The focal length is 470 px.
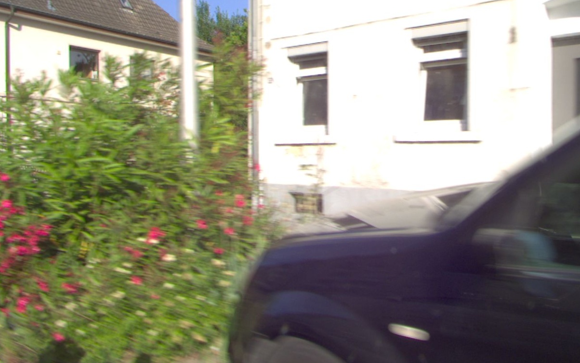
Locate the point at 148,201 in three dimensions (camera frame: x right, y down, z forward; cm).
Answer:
(-111, 14, 397)

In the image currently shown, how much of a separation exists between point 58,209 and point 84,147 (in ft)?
2.00

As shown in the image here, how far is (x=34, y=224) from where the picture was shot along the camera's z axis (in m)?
3.52

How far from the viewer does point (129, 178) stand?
392 cm

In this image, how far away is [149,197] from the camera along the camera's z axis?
4143 millimetres

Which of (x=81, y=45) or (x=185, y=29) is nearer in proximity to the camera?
(x=185, y=29)

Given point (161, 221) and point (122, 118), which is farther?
point (122, 118)

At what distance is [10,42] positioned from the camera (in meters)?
19.4

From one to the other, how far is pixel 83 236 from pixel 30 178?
1.95 ft

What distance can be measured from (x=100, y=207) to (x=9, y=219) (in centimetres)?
61

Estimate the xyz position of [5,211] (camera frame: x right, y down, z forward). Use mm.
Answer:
(-1951, 187, 3603)

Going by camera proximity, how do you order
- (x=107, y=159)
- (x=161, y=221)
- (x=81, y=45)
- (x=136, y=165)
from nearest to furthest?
(x=107, y=159) → (x=161, y=221) → (x=136, y=165) → (x=81, y=45)

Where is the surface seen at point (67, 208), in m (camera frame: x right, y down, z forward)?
(-1.74, 0.20, 4.05)

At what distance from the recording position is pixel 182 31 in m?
4.19

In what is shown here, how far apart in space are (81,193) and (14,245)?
0.56 metres

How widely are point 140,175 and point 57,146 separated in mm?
594

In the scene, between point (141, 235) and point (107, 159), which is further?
point (141, 235)

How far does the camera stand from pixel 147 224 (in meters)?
3.90

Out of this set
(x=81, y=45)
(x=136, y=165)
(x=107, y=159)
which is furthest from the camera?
(x=81, y=45)

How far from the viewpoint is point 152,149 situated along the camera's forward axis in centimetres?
417

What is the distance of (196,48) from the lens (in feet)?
14.0

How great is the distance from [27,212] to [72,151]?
19.2 inches

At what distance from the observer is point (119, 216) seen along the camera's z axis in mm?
3994
